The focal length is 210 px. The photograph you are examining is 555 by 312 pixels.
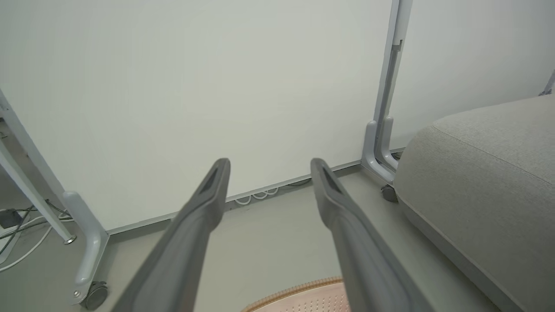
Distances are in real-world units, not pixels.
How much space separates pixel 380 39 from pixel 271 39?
34.2 cm

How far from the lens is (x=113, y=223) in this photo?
0.621 metres

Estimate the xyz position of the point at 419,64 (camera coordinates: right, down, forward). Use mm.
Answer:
(495, -293, 721)

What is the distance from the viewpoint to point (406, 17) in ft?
2.043

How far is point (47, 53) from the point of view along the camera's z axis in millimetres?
400

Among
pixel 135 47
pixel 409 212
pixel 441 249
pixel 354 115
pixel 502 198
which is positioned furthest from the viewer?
pixel 354 115

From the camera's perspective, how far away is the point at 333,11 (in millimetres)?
544

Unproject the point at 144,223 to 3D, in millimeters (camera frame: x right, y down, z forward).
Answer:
(-411, 234, 655)

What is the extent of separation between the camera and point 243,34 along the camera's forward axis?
502 millimetres

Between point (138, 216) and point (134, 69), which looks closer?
point (134, 69)

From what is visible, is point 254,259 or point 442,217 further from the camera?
point 254,259

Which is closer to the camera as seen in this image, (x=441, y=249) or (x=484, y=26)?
(x=441, y=249)

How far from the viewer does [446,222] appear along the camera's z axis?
470 mm

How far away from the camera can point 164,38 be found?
45.6 centimetres

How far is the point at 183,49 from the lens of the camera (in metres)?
0.477

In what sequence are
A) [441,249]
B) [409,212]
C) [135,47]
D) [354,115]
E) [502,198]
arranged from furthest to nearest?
[354,115] > [409,212] > [441,249] > [135,47] > [502,198]

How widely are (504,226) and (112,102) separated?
0.827 meters

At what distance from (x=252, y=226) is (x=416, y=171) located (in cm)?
50.7

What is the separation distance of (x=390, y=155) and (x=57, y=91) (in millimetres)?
1034

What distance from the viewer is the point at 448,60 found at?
0.756m

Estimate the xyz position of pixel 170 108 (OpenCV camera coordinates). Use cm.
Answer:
(-26.2, -9.9, 52.6)

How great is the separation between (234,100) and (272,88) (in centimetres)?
10.9

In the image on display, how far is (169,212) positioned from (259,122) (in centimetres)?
39.9
